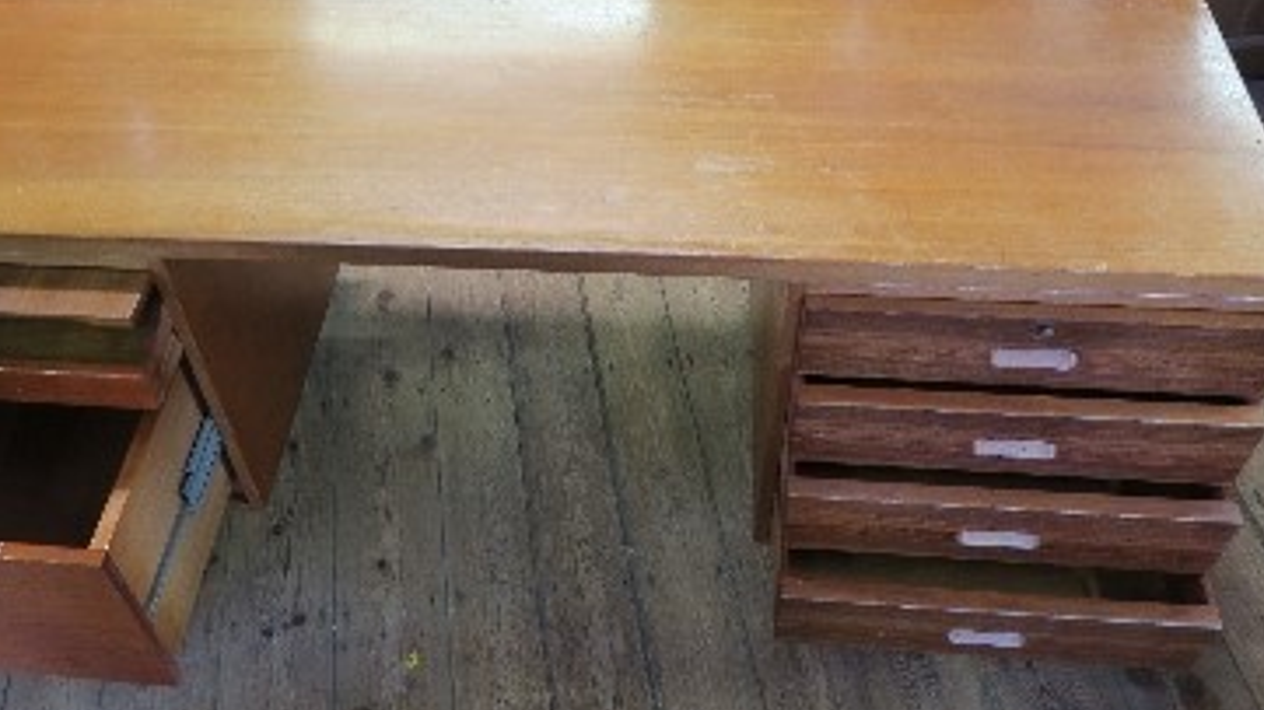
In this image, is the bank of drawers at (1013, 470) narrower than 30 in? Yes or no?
Yes.
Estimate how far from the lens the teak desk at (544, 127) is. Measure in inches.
Its depth is about 52.4 in.
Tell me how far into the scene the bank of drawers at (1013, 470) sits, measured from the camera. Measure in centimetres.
It's 141.4 cm away.
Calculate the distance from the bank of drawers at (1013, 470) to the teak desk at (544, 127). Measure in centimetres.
About 55.9 cm apart.
